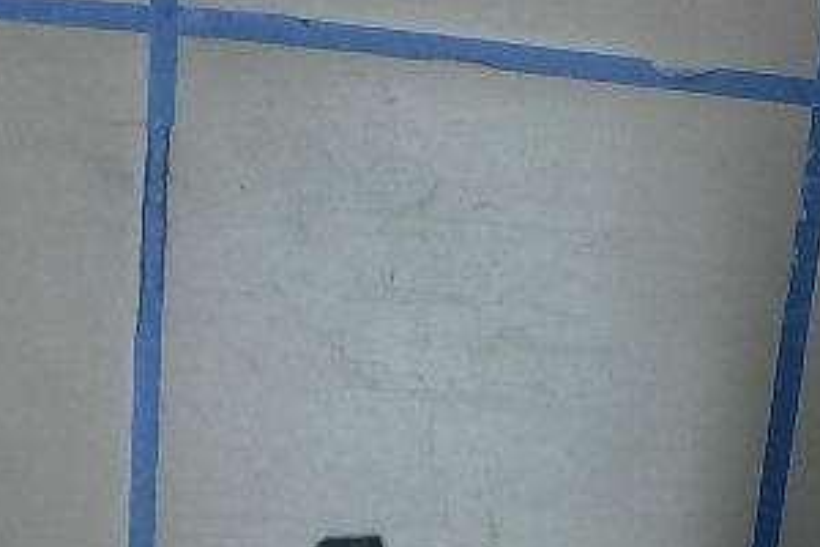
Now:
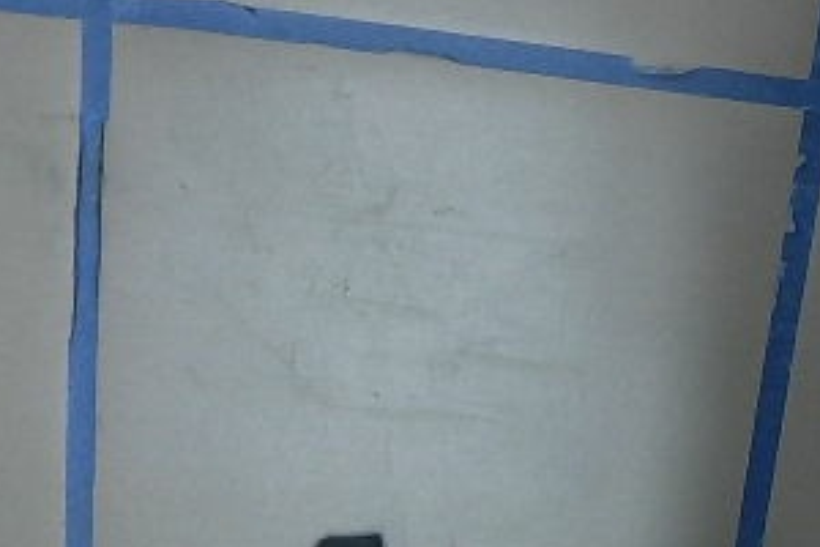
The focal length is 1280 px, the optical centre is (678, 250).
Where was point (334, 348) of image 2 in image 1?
[381, 335]
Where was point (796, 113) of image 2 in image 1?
[806, 110]
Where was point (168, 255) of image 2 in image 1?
[227, 250]
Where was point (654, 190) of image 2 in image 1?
[676, 182]
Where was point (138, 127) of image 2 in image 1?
[200, 131]
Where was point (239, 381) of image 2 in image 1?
[292, 366]
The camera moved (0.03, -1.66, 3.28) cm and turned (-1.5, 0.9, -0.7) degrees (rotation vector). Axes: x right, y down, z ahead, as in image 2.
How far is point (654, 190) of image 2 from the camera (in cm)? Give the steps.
Match in image 1: (676, 182)
Lens distortion: small
With the camera's turn undone = (676, 182) rotated by (1.5, -0.9, 0.7) degrees = (657, 148)
Parallax in y = 148 - 190 = -42 px
Pixels from centre = 148 - 250 = -102 px
Depth = (focal length * move down - pixels from centre * move ahead) / parallax = (1280 * (-1.66) - (-102) * 3.28) / (-42) = (-2124.8 - (-334.56)) / (-42) = -1790.24 / (-42) = 42.6 cm
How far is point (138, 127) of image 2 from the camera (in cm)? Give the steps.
Match in image 1: (200, 131)
Lens distortion: small
With the camera's turn undone = (200, 131) rotated by (1.5, -0.9, 0.7) degrees = (177, 90)
Parallax in x = 177 - 138 = 39 px
Pixels from centre = 177 - 678 = -501 px
Depth = (focal length * move right - pixels from centre * move ahead) / parallax = (1280 * 0.03 - (-501) * 3.28) / 39 = (38.4 - (-1643.28)) / 39 = 1681.68 / 39 = 43.1 cm
